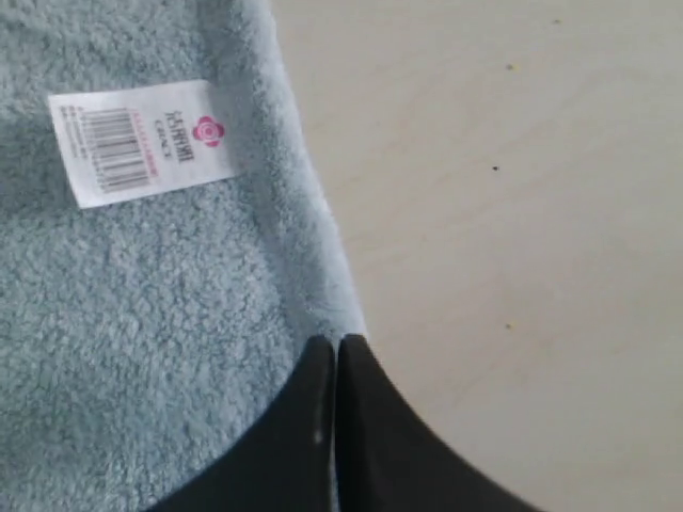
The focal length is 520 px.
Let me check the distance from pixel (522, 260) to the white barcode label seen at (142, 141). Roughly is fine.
~5 in
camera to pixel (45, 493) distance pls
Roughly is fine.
~6 in
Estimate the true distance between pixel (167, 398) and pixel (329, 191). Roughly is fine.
~3 in
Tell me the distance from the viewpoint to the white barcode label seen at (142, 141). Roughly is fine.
~6 in
